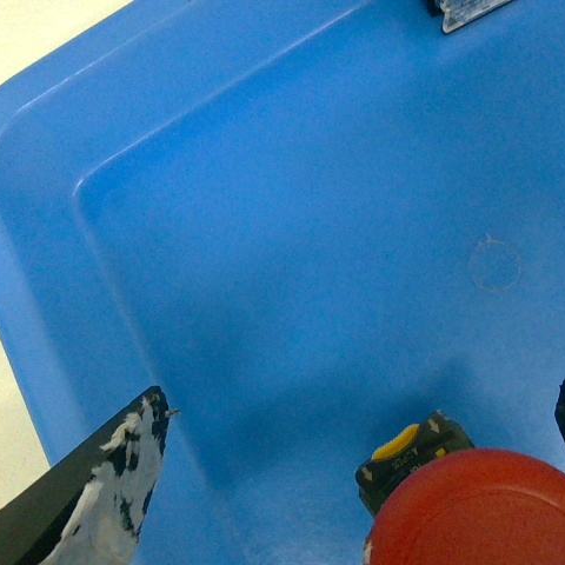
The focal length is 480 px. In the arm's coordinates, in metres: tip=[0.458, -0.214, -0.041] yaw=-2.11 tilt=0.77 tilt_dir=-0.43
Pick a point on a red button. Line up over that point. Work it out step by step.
Red button: pixel (497, 514)
Spot straight below the gripper: (373, 404)
Gap right in the picture ≈ 0.018 m
Gap up in the picture ≈ -0.016 m
Picture right, in the arm's axes = (cos(yaw), sin(yaw)) = (cos(-2.11), sin(-2.11)) = (-0.513, -0.858)
Picture up, in the arm's axes = (-sin(yaw), cos(yaw)) = (0.858, -0.513)
Move = gap right × picture right + gap up × picture up = 0.018 × (-0.513, -0.858) + (-0.016) × (0.858, -0.513) = (-0.023, -0.007) m
New position = tip + move = (0.458, -0.214) + (-0.023, -0.007) = (0.435, -0.221) m
Distance to move = √((-0.023)² + (-0.007)²) = 0.024 m
Lined up to begin with (within 0.02 m)? 0.024 ≥ 0.02, so no
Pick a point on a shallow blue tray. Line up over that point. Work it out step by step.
Shallow blue tray: pixel (290, 236)
Spot straight below the gripper: (373, 404)
Gap right in the picture ≈ -0.024 m
Gap up in the picture ≈ 0.054 m
Picture right, in the arm's axes = (cos(yaw), sin(yaw)) = (cos(-2.11), sin(-2.11)) = (-0.513, -0.858)
Picture up, in the arm's axes = (-sin(yaw), cos(yaw)) = (0.858, -0.513)
Move = gap right × picture right + gap up × picture up = -0.024 × (-0.513, -0.858) + 0.054 × (0.858, -0.513) = (0.059, -0.007) m
New position = tip + move = (0.458, -0.214) + (0.059, -0.007) = (0.517, -0.221) m
Distance to move = √(0.059² + (-0.007)²) = 0.059 m
Lined up to begin with (within 0.02 m)? 0.059 ≥ 0.02, so no
